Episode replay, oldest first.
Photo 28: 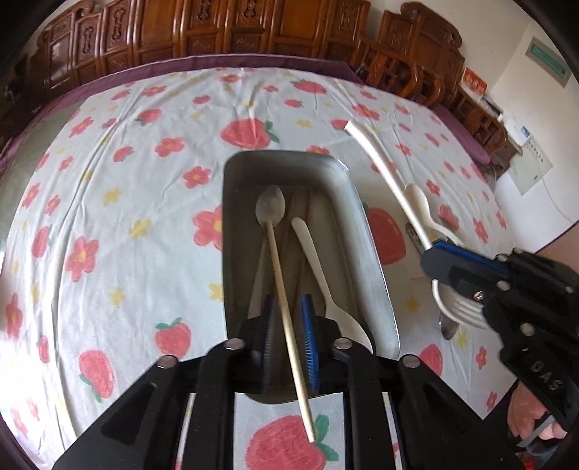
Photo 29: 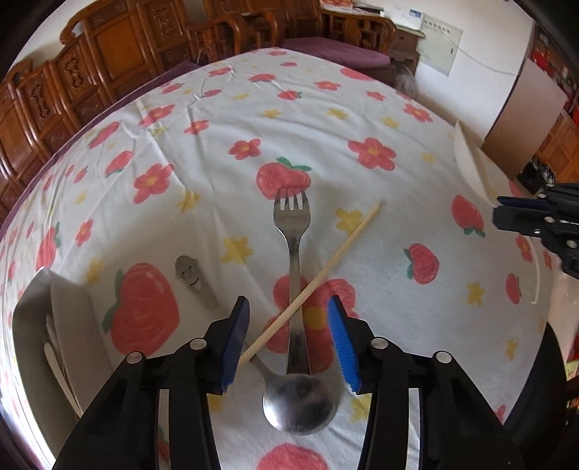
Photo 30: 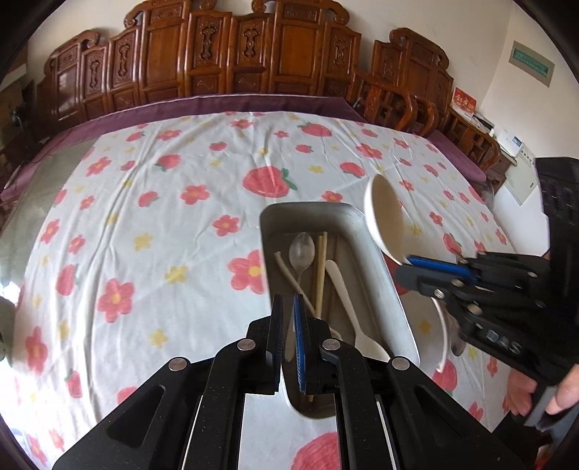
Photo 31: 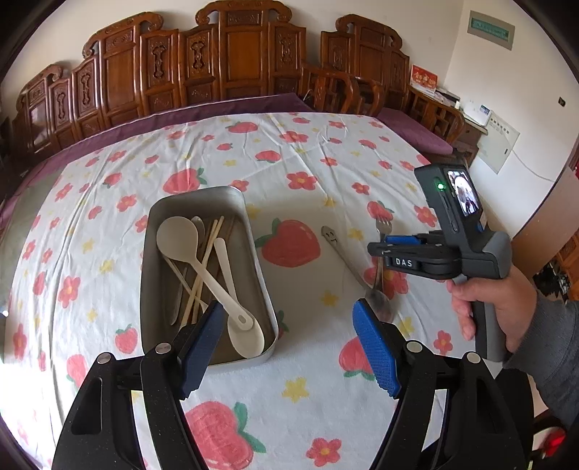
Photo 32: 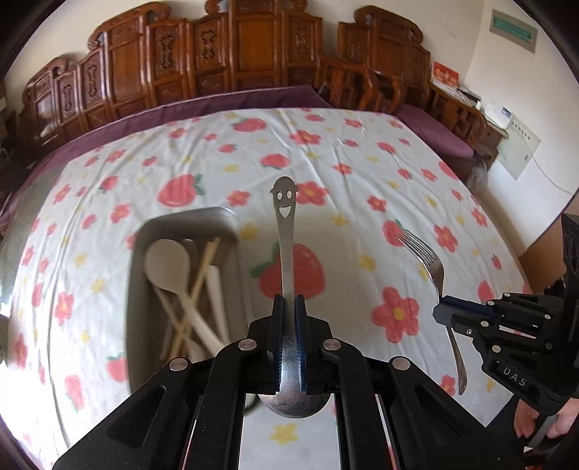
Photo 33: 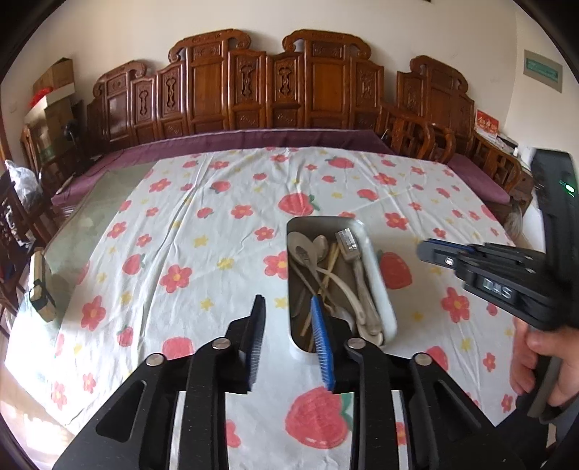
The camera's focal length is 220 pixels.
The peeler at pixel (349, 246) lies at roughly 34.7 cm from the camera.
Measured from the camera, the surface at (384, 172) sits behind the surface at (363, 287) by 26.9 cm.
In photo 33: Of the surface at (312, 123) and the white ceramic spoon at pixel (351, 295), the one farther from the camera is the surface at (312, 123).
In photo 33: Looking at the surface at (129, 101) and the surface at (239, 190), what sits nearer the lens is the surface at (239, 190).
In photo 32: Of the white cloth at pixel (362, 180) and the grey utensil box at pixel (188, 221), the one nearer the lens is the grey utensil box.
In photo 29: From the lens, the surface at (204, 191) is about 19.3 cm away.
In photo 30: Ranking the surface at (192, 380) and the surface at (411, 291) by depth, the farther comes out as the surface at (411, 291).
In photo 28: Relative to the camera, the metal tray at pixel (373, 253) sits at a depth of 17.4 cm.
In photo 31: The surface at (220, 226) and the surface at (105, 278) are 18.6 cm apart.
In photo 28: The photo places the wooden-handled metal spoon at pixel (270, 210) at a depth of 21.7 cm.
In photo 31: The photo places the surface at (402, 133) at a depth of 84.2 cm.
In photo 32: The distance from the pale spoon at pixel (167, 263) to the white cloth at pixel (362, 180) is 33.2 cm.
